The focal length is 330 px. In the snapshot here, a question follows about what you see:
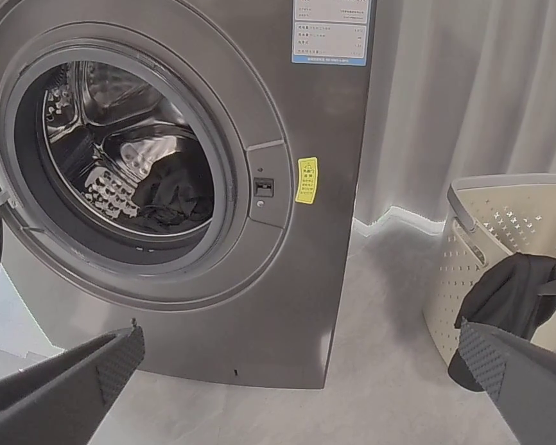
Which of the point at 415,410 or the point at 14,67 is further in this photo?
the point at 415,410

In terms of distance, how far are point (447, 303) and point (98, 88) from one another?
843 millimetres

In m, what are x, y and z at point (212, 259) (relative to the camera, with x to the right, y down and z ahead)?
(-0.085, 0.050, 0.437)

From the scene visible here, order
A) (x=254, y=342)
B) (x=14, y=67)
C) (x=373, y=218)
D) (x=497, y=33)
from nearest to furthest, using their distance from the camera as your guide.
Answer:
(x=14, y=67)
(x=254, y=342)
(x=497, y=33)
(x=373, y=218)

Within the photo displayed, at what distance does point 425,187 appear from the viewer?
3.281 ft

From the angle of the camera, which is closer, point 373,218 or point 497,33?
point 497,33

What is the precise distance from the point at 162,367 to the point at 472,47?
3.377 ft

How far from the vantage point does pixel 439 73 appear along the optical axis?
31.22 inches

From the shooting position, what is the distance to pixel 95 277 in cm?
49.6

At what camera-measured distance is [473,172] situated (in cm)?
93.0

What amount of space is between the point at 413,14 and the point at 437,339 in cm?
76.3

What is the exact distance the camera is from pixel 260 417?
0.60 meters

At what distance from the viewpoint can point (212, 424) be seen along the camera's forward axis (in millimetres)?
587

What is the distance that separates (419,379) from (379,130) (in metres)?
0.62

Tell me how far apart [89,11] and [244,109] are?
18.8 centimetres

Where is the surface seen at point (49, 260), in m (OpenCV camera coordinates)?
(-0.369, 0.073, 0.487)

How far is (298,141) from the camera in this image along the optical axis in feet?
1.04

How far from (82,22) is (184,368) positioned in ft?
1.92

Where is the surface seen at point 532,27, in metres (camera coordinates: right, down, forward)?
(0.683, -0.491, 0.642)

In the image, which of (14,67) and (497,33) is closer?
(14,67)

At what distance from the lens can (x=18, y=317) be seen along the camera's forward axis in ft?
2.39

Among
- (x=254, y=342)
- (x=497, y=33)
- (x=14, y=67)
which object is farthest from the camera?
(x=497, y=33)

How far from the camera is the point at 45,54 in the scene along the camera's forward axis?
0.29 meters
